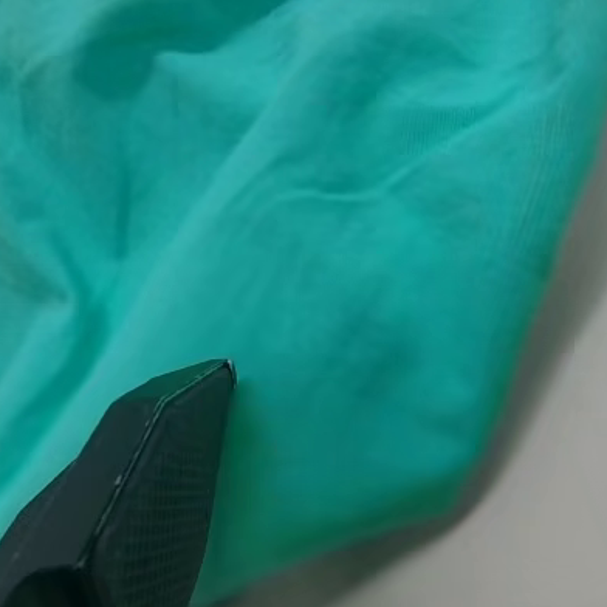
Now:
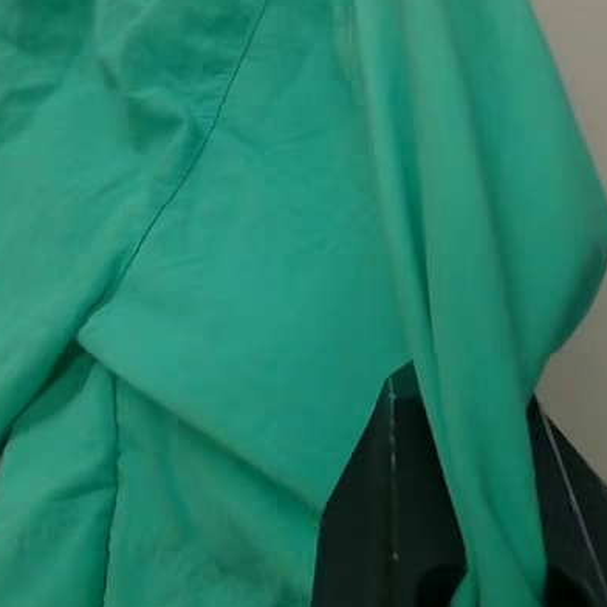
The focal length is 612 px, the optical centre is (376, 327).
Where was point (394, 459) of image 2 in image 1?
on the gripper
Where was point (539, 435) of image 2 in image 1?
on the gripper
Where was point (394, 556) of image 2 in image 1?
on the gripper
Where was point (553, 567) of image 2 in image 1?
on the gripper
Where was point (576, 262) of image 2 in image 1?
moved
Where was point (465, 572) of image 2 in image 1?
moved
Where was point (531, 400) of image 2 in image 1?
on the gripper
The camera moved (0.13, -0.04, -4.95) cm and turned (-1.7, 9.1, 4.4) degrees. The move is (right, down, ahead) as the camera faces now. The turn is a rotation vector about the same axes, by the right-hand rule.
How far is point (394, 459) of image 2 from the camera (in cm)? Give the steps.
In image 1: it moves with the camera, so can't triangulate
Estimated depth ≈ 6.7 cm
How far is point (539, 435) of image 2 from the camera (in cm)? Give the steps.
In image 1: it moves with the camera, so can't triangulate
Estimated depth ≈ 6.8 cm
